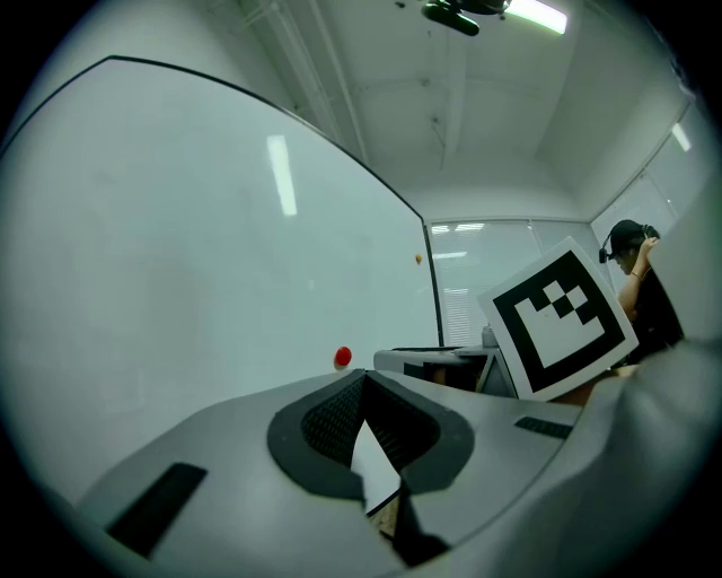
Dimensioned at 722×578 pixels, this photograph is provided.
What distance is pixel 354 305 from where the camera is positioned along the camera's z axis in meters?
0.301

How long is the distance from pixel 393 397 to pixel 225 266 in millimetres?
213

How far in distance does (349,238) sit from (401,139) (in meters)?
2.490

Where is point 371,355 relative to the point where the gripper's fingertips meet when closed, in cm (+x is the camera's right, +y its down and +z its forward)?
(0.9, 7.3, 19.1)

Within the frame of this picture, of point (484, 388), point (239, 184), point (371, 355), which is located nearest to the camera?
point (484, 388)

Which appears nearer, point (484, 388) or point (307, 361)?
point (484, 388)

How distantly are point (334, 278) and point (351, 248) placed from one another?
8.1 centimetres

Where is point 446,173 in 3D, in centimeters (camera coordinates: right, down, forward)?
(111.8, -152.5, 189.7)

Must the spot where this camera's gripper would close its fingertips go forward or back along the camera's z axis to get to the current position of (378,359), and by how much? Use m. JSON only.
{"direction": "forward", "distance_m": 0.045}

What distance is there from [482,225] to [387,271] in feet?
6.187

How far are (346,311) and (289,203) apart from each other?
203 millimetres

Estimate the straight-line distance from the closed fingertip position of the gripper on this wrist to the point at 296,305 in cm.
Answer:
15.3

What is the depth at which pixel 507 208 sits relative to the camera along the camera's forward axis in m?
1.581

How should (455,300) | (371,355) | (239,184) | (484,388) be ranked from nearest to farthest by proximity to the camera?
(484,388), (239,184), (371,355), (455,300)

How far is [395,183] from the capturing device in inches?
80.58

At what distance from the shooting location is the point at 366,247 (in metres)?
0.362

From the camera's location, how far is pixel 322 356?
0.758ft

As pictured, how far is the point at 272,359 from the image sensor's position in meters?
0.182

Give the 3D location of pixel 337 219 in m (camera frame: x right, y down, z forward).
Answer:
(-0.049, -0.133, 0.321)

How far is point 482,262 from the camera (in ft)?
5.033

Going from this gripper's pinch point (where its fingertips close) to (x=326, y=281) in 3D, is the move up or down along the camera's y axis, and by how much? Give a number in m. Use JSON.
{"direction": "up", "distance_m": 0.062}

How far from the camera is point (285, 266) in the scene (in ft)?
0.738

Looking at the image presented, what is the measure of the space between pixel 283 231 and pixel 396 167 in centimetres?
255.4

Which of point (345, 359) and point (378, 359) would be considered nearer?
point (378, 359)

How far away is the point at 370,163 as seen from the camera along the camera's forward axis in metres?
2.243

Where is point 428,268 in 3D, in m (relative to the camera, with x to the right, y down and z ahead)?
(0.240, -0.069, 0.597)
